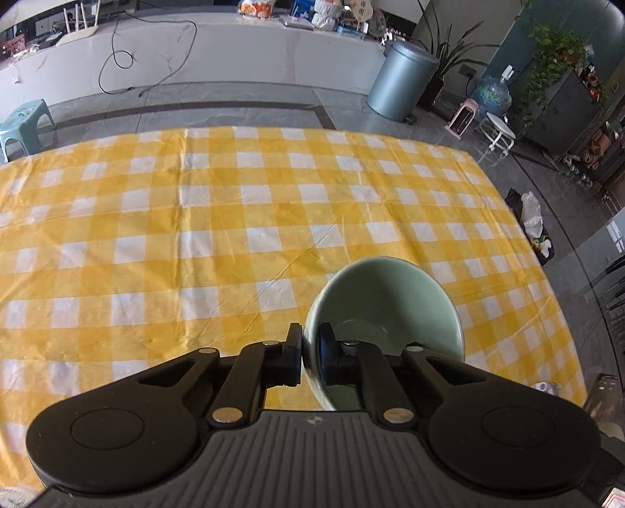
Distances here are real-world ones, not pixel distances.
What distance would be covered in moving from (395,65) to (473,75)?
3.636 feet

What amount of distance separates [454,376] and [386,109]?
1491 millimetres

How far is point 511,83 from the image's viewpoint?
160.9 centimetres

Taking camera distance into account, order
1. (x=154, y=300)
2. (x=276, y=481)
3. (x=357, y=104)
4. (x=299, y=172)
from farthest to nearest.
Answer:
1. (x=357, y=104)
2. (x=299, y=172)
3. (x=154, y=300)
4. (x=276, y=481)

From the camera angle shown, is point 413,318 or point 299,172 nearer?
point 413,318

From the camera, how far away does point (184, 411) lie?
57mm

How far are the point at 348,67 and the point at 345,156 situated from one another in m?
1.213

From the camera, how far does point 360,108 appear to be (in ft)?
4.316

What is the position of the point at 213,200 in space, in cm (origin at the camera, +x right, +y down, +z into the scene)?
(-10.0, -6.1, 27.6)

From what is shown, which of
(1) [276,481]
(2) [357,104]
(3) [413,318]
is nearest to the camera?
(1) [276,481]

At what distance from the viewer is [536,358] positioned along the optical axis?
29.1 cm

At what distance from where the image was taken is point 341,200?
32.4cm

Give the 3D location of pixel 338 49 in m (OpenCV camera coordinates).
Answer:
(0.123, -1.025, 1.134)

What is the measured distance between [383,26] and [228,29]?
857mm

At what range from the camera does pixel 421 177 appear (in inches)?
15.72

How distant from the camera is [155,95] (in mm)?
977

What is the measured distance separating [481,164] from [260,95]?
4.193 ft

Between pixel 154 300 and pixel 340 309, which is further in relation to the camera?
pixel 154 300

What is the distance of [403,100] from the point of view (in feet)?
4.058

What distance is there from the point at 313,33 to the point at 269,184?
1.204 meters

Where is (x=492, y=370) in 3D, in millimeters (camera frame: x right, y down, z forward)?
(199, 121, 263)

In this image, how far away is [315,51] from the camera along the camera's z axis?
44.06 inches
